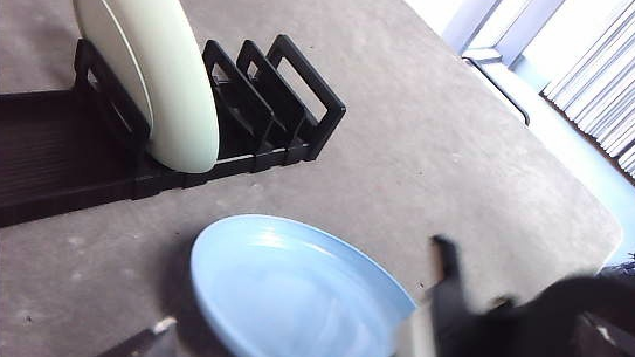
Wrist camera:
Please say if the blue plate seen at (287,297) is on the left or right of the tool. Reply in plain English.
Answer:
The answer is left.
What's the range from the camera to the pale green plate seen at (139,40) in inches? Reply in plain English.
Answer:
I'd say 13.3 inches.
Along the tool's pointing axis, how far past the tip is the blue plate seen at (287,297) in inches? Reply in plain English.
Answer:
That'd be 11.3 inches.
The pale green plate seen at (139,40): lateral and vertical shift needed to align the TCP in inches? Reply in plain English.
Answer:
Approximately 6.0 inches to the left and 2.0 inches up.
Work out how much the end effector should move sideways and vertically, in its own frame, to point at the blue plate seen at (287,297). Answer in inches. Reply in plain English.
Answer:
Aligning the claw with the blue plate seen at (287,297) in the gripper frame takes 3.0 inches to the left and 6.2 inches down.
